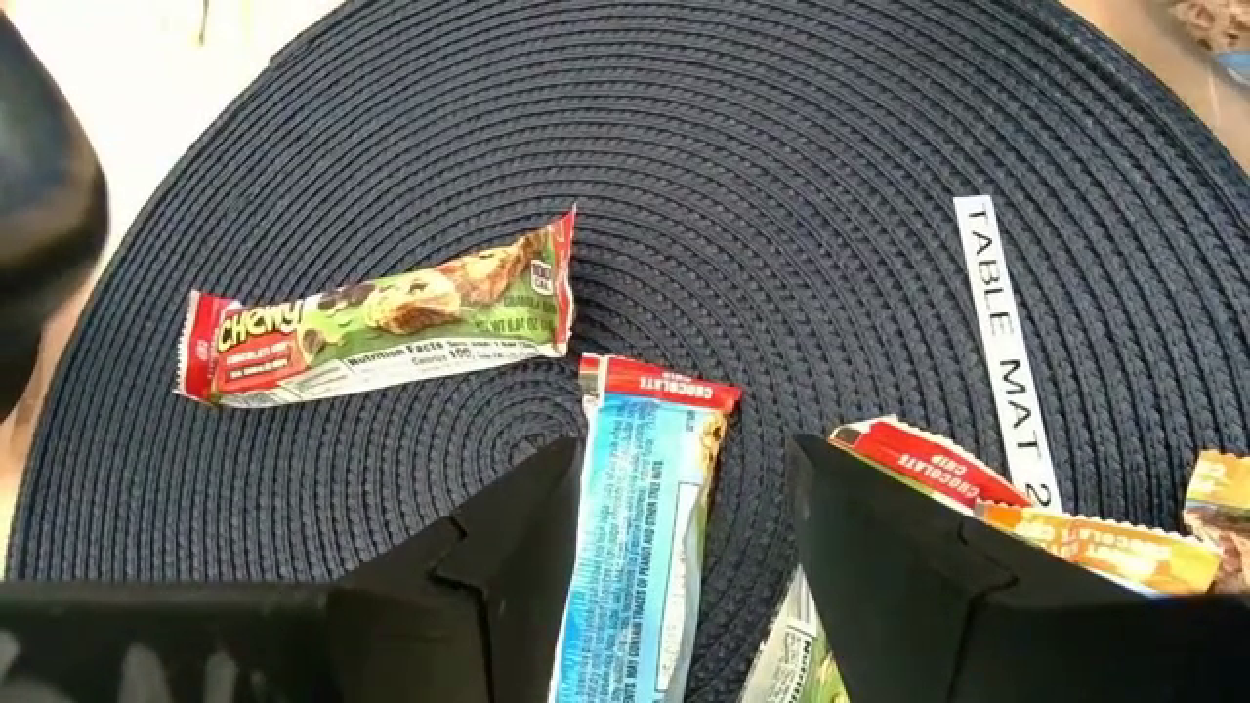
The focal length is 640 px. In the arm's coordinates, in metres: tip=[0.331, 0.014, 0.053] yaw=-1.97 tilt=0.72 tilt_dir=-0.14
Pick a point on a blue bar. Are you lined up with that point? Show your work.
Blue bar: at (645, 528)
Going straight down, the gripper lands at: (716, 500)
Error right in the picture ≈ -0.017 m
Error up in the picture ≈ -0.007 m
Picture right, in the arm's axes = (cos(yaw), sin(yaw)) = (cos(-1.97), sin(-1.97)) = (-0.389, -0.921)
Picture up, in the arm's axes = (-sin(yaw), cos(yaw)) = (0.921, -0.389)
Move = error right × picture right + error up × picture up = -0.017 × (-0.389, -0.921) + (-0.007) × (0.921, -0.389) = (0.000, 0.018) m
Goal = tip + move = (0.331, 0.014) + (0.000, 0.018) = (0.331, 0.032) m
Length of the move = √(0.000² + 0.018²) = 0.018 m
Lined up (within 0.02 m)? 0.018 < 0.02, so yes
